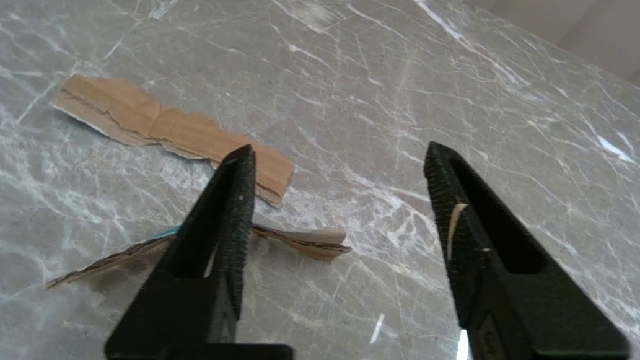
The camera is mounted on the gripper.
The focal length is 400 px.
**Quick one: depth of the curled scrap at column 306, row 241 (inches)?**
8.2

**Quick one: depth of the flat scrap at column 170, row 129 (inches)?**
8.8

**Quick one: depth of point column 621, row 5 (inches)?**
14.2

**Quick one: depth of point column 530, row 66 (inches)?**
14.8

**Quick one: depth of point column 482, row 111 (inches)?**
12.6

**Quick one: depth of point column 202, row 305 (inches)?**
2.7

